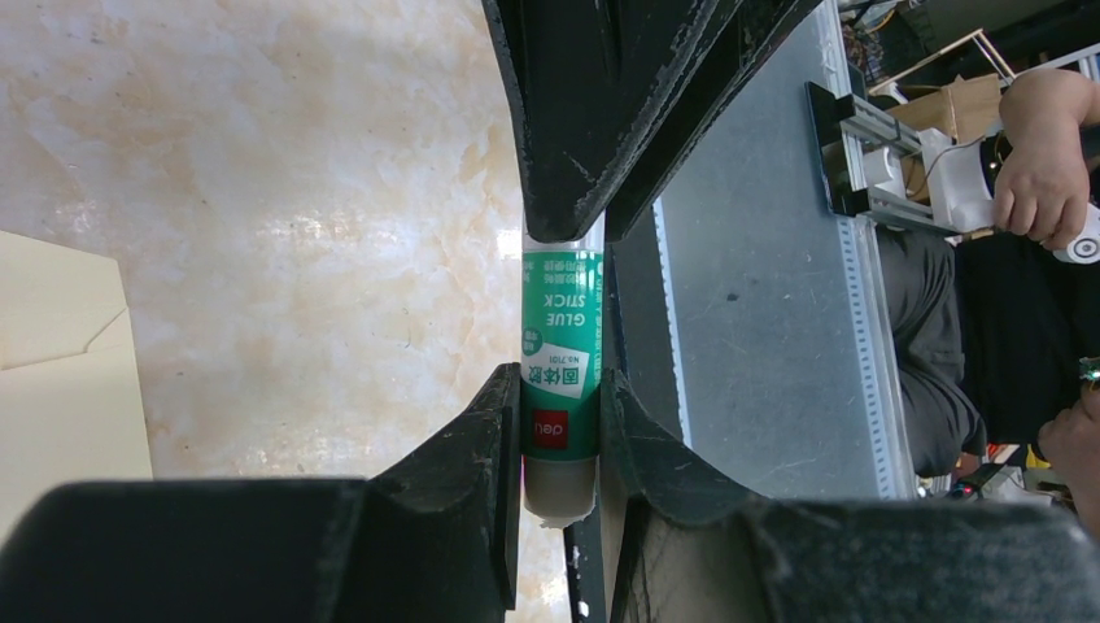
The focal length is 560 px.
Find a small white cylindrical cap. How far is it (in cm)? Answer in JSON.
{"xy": [559, 480], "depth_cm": 12.8}
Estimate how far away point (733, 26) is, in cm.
12.0
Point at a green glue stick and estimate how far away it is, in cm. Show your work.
Position in the image: (563, 266)
Edges: (558, 527), (563, 243)
Span in pixels = √((563 - 558)² + (527 - 243)²) = 284 px
Actual span ≈ 6.6 cm
Depth = focal length · actual span / span in pixels = 560 · 6.6 / 284 = 13.0 cm
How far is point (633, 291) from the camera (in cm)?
41.6
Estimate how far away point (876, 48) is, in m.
3.19
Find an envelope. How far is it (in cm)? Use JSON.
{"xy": [70, 392], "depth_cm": 20.5}
